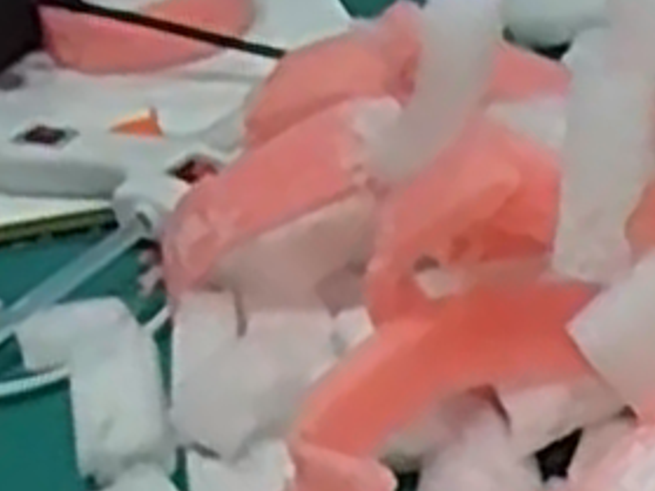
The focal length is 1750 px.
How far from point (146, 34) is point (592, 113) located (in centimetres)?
43.0

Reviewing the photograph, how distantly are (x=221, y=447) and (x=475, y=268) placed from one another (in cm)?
10.4

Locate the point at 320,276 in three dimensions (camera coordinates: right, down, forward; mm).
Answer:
(-2, 11, 637)

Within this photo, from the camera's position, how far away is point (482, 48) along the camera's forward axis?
0.543 m

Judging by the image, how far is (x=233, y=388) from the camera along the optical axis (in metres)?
0.556

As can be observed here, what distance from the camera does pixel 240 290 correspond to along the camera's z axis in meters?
0.635

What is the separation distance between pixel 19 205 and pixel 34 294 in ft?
0.291

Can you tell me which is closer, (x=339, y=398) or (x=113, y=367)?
(x=339, y=398)

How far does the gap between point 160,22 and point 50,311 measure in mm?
244

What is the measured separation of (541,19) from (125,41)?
20.2 cm

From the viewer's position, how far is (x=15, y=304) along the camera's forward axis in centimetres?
65.3

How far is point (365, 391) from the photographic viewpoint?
512 mm

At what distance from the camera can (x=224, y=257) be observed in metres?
0.611

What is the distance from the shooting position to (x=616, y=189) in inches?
18.09

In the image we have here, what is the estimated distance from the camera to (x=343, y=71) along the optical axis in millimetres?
594

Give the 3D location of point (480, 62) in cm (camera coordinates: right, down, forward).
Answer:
(4.8, -5.7, 54.1)

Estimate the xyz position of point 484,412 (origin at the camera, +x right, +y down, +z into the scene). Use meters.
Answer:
(0.050, 0.053, 0.552)

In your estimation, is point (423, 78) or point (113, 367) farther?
point (113, 367)

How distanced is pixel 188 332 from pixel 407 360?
0.332 ft

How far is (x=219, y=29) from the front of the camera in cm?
86.0
